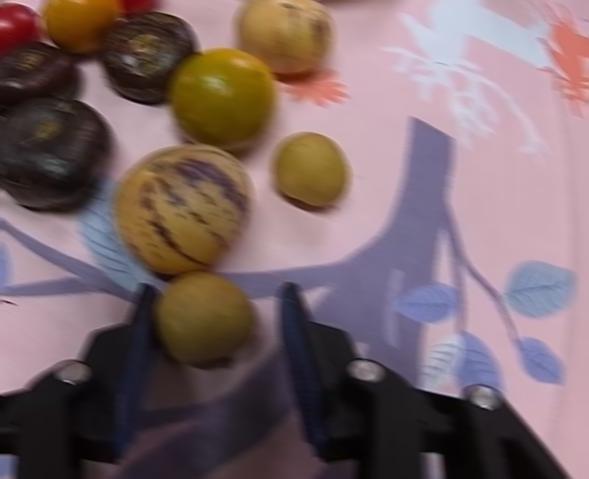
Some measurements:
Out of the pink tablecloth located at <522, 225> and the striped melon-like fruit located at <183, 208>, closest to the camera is the striped melon-like fruit.
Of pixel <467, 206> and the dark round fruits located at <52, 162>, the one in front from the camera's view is the dark round fruits located at <52, 162>.
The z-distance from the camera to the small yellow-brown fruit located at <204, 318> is 10.5 centimeters.
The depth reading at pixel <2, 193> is 12.1 centimeters.
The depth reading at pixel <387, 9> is 22.5 centimeters.
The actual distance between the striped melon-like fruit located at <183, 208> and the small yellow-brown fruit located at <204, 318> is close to 3.1 centimeters.
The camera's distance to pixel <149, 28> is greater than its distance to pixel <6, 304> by 3.7 centimeters.
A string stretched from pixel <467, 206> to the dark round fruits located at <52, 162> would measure 16.5 centimeters.
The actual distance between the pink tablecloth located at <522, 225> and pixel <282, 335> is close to 12.8 centimeters.
